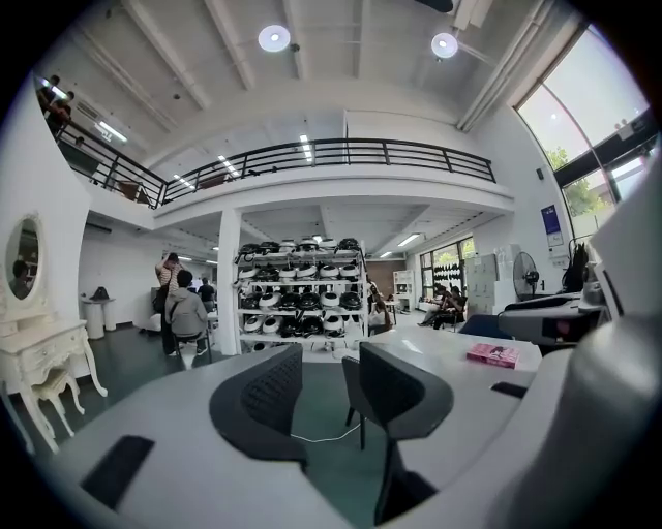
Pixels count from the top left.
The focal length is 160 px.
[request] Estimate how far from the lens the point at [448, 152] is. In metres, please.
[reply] I'd say 2.46m.
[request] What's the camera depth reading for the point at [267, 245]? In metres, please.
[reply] 2.39m or so.
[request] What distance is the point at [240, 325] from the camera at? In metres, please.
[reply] Close to 2.50m.
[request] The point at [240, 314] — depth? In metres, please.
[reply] Around 2.52m.
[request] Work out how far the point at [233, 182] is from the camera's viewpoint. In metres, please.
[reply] The point at [233, 182] sits about 2.25m away.
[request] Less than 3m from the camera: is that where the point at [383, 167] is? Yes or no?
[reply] yes
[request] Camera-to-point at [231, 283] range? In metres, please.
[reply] About 2.26m.
